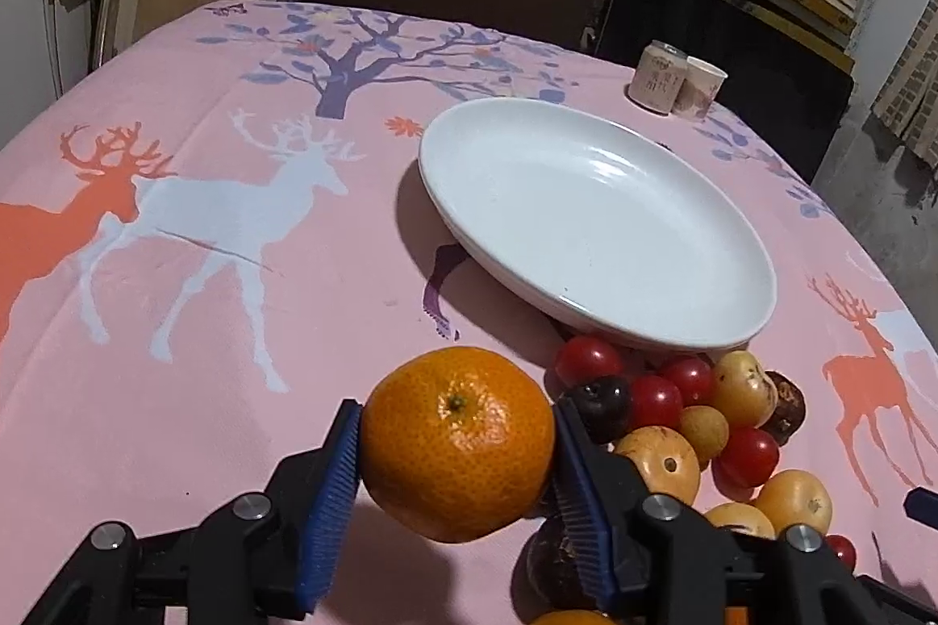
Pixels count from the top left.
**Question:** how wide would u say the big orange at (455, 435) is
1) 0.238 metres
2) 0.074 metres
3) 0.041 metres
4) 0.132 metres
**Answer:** 3) 0.041 metres

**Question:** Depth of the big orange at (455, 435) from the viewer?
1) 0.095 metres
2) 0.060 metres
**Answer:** 1) 0.095 metres

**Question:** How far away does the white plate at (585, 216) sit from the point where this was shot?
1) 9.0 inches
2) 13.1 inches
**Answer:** 2) 13.1 inches

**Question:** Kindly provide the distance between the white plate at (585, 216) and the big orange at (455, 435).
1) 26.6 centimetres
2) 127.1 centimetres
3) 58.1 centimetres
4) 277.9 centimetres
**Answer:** 1) 26.6 centimetres

